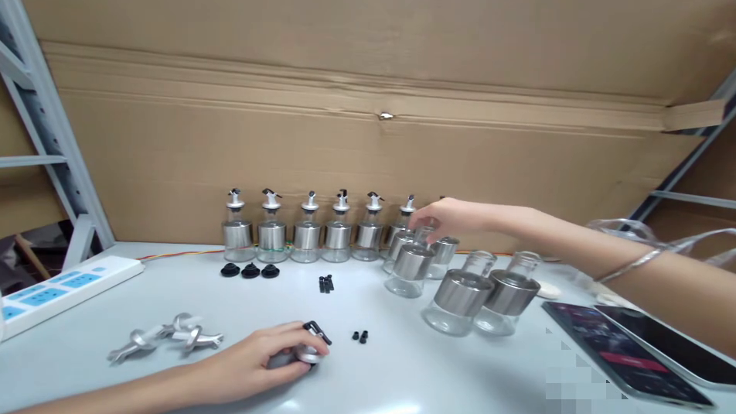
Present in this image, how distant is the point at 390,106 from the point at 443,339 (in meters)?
0.487

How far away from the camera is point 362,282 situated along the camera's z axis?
41.8cm

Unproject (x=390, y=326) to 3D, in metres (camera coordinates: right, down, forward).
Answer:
(0.030, 0.218, 0.327)

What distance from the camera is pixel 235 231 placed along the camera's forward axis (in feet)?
1.382

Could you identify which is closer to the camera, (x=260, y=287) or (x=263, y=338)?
(x=263, y=338)

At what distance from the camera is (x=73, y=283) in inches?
10.59

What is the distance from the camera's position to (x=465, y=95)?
1.573ft

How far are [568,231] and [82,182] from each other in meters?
0.713

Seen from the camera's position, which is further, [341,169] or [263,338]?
[341,169]

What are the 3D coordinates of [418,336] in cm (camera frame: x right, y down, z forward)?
(6.5, 22.6, 31.7)

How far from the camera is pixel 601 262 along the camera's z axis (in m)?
0.236

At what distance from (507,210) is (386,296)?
24.1 centimetres

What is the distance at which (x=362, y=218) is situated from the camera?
52.0 cm

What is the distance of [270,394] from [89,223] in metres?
0.532

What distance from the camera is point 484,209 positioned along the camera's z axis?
30.3 centimetres

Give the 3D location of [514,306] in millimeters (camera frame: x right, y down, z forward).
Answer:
(193, 177, 348)

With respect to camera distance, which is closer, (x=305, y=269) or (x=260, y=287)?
(x=260, y=287)

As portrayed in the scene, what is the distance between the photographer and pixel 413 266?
0.393 m

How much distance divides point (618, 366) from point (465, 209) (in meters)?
0.306

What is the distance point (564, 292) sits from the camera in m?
0.483

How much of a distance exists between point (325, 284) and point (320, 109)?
397 millimetres
